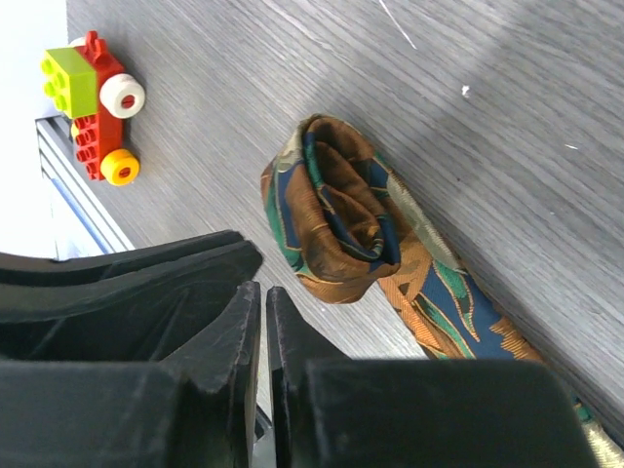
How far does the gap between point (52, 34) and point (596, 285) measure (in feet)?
1.380

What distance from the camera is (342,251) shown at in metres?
0.151

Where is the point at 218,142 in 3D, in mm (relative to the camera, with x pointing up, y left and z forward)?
(54, 55, 244)

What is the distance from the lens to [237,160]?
0.240 metres

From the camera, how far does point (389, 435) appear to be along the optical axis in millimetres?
31

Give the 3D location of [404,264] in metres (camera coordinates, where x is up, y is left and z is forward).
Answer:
(-0.013, -0.038, 0.179)

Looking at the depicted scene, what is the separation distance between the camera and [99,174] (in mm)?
313

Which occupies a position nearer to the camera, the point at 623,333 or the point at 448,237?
the point at 623,333

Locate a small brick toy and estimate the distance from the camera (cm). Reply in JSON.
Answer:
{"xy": [92, 102], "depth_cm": 26.5}

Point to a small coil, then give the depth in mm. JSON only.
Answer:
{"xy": [333, 209], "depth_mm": 156}

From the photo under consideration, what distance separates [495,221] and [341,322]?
10.5 centimetres

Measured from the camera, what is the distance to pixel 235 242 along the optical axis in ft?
0.628

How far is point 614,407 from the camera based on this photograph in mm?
155

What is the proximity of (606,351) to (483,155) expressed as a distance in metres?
0.077

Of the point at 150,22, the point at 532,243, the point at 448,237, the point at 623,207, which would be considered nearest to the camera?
the point at 623,207

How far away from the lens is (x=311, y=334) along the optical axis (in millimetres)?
95

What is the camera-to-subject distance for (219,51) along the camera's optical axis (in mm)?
215

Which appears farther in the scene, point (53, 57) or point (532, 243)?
point (53, 57)
